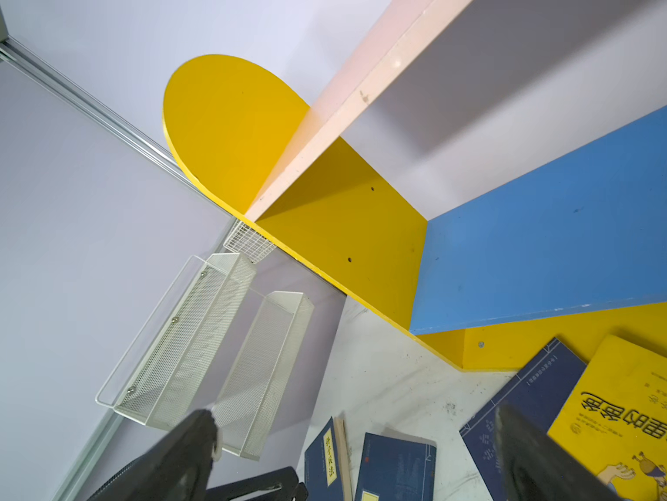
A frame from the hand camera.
Report the distance the yellow book lies ahead of the fingertips along the gripper's heading. Roughly is fine. Write numbers in words. Answer: one hundred ten millimetres
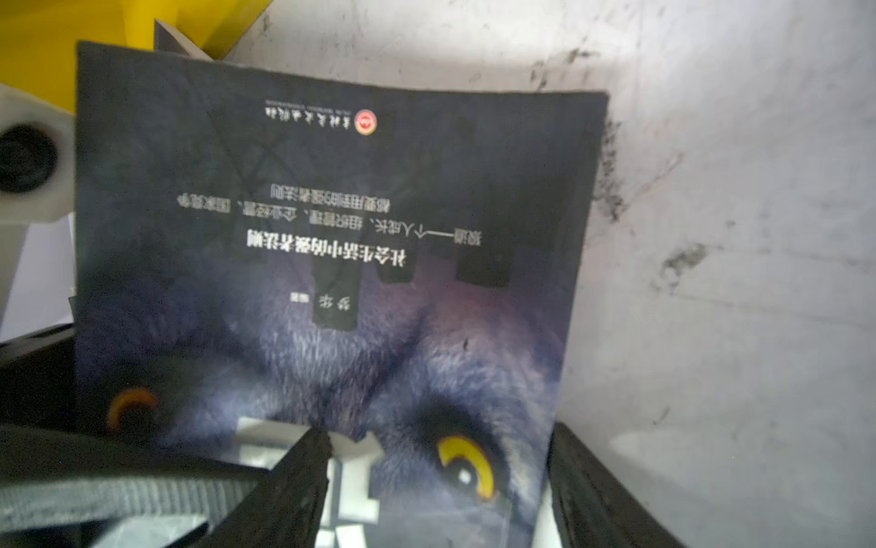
Report the distance the cover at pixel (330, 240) lies ahead of the fingertips along the gripper's heading. Roughly is fine. Write numbers in words. Answer: eighteen millimetres
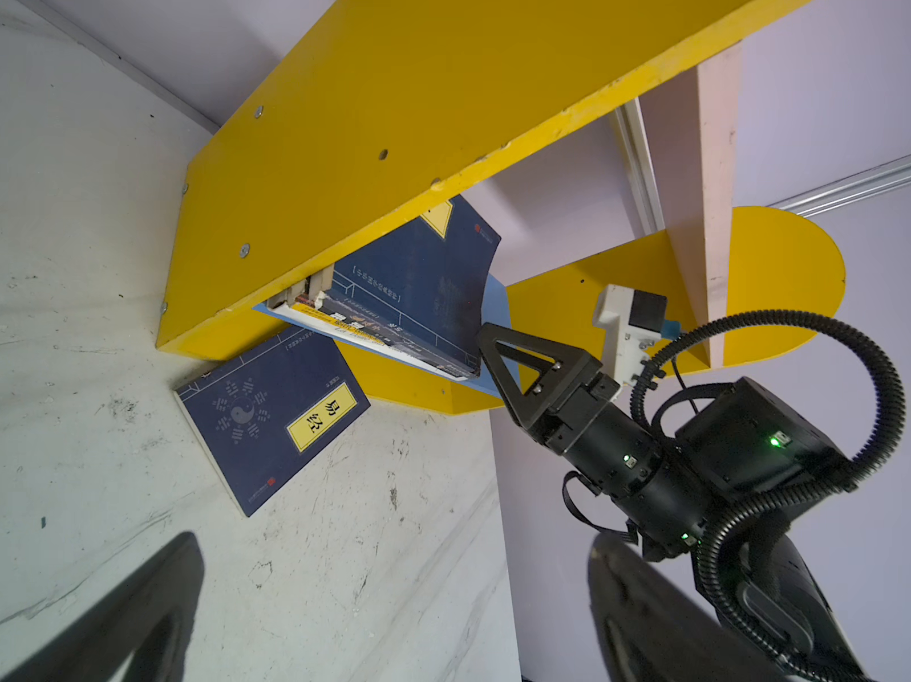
Report the distance the navy book at pixel (270, 407) lies ahead of the fingertips along the gripper's heading. Roughly is fine. Write numbers in words. Answer: two hundred seventy-one millimetres
